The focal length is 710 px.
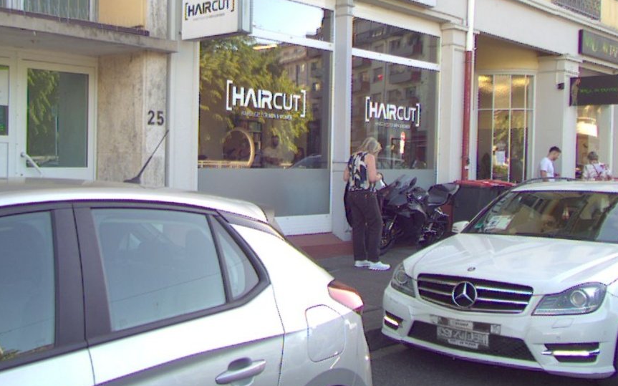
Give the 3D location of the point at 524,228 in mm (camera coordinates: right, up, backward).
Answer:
(2036, -313, -7410)

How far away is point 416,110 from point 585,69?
650 cm

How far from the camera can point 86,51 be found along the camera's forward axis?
782cm

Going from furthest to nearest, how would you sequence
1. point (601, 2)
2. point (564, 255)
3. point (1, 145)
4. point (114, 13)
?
point (601, 2), point (114, 13), point (1, 145), point (564, 255)

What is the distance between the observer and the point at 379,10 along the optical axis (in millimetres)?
11154

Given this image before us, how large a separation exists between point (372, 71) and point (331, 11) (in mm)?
5138

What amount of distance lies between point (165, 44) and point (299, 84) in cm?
338

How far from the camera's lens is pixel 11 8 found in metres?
5.99

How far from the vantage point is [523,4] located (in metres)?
14.4

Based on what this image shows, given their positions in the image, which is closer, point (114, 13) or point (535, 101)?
point (114, 13)

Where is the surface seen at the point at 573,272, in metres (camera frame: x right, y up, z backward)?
(1.76, -0.51, -5.28)

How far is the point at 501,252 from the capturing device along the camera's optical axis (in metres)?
5.65

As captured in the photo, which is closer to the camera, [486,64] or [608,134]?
[486,64]

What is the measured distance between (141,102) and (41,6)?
1503 millimetres

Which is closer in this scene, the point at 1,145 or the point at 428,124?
the point at 1,145

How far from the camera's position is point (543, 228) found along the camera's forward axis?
7.42 metres

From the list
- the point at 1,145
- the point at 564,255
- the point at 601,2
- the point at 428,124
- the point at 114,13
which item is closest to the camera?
the point at 564,255

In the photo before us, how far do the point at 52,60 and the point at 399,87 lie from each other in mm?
8940

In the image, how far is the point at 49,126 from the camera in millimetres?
8794

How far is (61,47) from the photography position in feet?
24.8

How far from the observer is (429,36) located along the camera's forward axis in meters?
12.5

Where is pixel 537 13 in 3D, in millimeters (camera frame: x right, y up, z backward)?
(4384, 3411, -14884)

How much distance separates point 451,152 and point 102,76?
6733 mm
